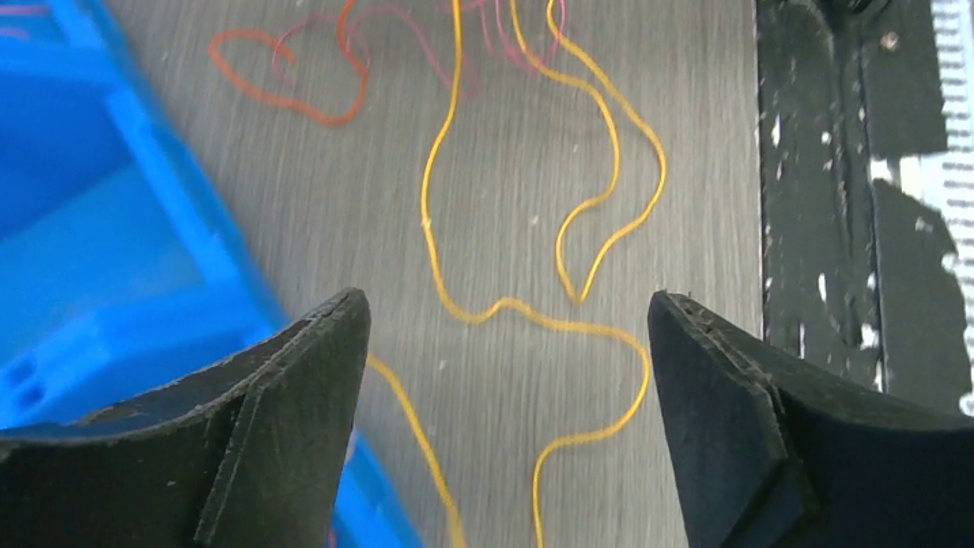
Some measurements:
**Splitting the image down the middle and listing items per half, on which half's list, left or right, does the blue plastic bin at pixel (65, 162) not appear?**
Right.

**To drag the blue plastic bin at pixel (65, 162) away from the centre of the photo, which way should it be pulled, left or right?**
Left.

